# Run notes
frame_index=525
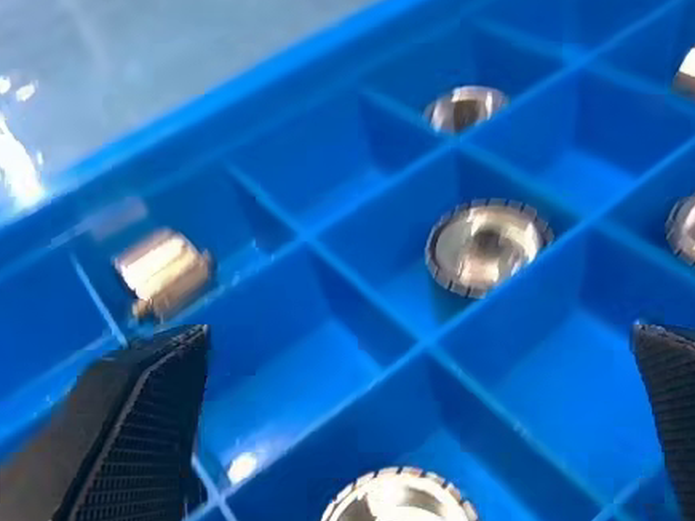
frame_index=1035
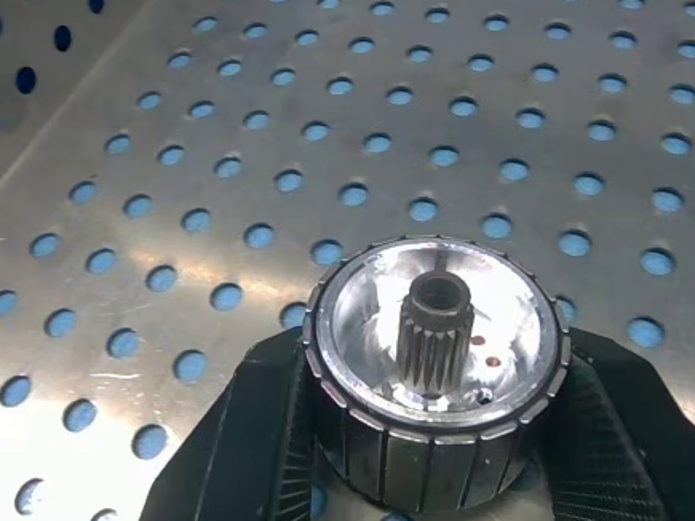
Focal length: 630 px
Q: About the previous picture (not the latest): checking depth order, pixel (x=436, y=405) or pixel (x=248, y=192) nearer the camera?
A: Pixel (x=436, y=405)
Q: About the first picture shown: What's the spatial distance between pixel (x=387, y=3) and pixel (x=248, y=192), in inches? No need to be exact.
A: 3 in
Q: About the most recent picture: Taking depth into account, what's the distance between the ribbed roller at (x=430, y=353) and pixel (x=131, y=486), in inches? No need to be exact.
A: 2 in
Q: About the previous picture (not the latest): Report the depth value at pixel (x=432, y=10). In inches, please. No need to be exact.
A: 9 in
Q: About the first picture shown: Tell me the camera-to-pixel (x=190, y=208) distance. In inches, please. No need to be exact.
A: 8 in
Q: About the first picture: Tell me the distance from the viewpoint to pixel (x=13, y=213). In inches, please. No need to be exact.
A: 7 in
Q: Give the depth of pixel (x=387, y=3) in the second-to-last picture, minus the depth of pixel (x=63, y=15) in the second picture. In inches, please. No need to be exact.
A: 3 in
